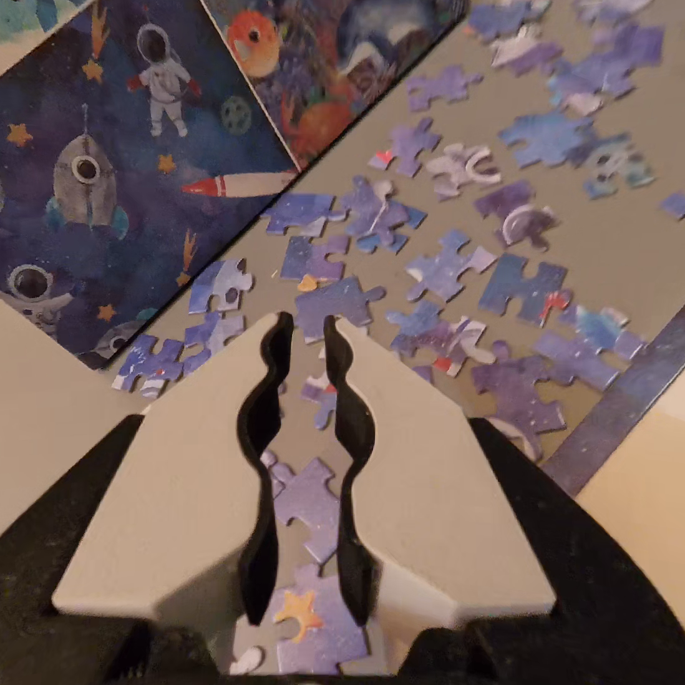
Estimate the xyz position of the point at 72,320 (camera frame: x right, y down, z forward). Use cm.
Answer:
(-12.5, -0.9, 22.6)

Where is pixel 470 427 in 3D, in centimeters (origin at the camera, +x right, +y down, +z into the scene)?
(2.4, 1.6, 9.5)

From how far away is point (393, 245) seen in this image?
9.63 inches

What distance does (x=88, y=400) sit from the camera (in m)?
0.24

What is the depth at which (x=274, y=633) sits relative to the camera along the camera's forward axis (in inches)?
6.71

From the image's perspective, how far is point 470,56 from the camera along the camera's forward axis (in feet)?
0.98

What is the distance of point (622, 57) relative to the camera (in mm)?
274

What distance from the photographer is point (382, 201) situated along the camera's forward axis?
0.26 meters

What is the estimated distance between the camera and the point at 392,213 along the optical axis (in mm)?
253

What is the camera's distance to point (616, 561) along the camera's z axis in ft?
0.23

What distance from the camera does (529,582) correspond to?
6.6 cm

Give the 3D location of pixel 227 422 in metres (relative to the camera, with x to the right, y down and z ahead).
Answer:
(-0.022, 0.015, 0.092)
